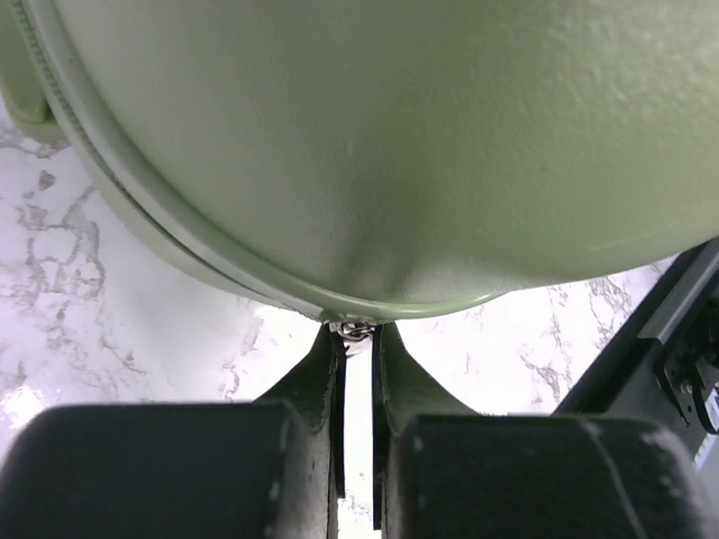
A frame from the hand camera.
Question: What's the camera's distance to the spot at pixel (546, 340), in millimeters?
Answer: 329 millimeters

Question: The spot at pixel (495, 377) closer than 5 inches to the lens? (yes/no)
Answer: no

